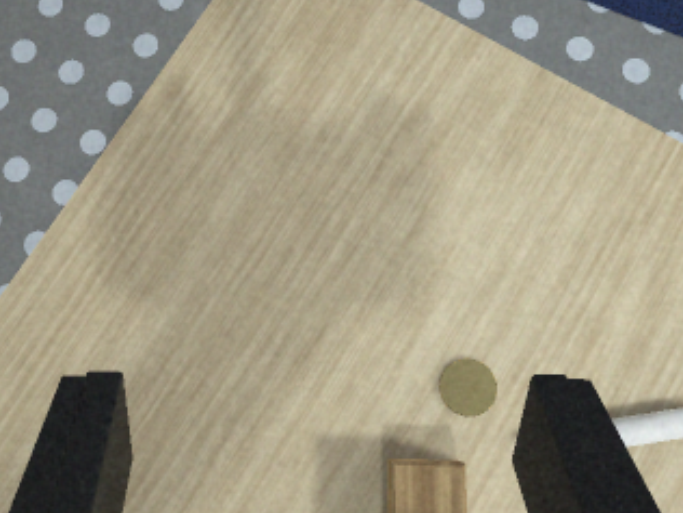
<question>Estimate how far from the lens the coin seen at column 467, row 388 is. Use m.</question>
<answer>0.346 meters.</answer>
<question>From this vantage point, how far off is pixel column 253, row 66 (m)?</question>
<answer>0.374 meters.</answer>
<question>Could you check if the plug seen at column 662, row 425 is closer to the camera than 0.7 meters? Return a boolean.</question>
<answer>True</answer>
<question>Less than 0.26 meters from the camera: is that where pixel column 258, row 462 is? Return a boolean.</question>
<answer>False</answer>
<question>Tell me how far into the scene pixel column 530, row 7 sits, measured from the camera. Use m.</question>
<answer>0.381 meters.</answer>
